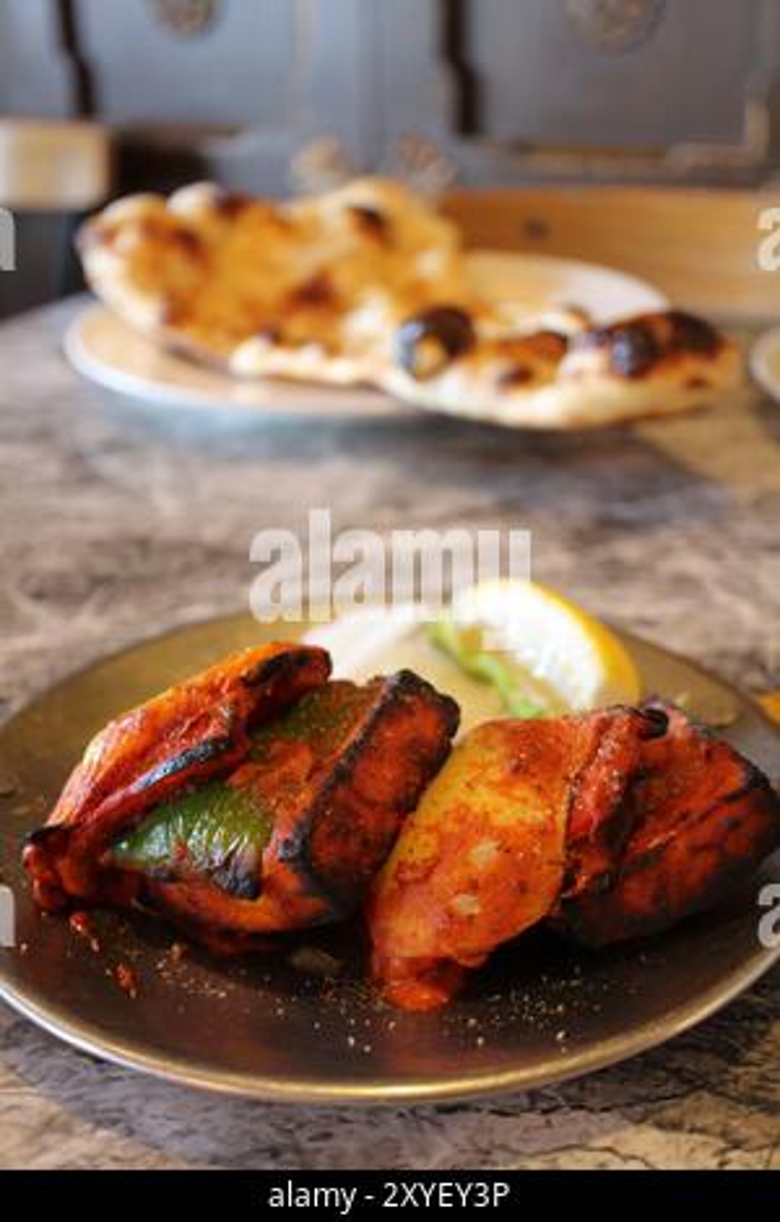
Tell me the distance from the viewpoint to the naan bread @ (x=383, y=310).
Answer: about 899 millimeters
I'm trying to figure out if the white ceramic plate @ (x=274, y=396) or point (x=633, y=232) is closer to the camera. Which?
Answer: the white ceramic plate @ (x=274, y=396)
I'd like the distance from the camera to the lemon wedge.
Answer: about 633 millimeters
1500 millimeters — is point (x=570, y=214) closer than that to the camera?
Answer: yes
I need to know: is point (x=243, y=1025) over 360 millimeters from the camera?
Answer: yes
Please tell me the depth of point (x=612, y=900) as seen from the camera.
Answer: about 550 millimeters
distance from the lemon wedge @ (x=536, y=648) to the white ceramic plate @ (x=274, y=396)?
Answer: about 266 millimeters
